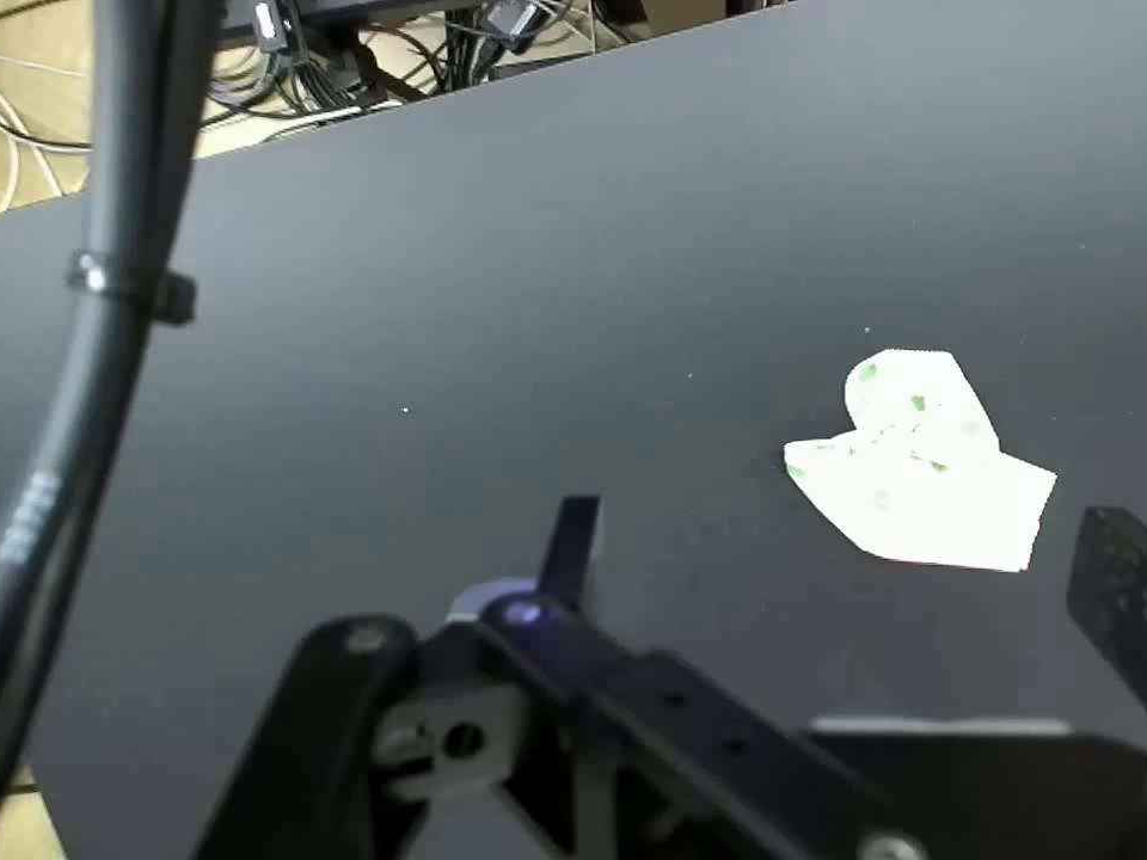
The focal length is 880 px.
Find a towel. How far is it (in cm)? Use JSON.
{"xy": [918, 491], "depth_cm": 59.8}
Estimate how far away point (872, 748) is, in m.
0.096
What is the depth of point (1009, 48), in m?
0.541
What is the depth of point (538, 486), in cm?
61.5
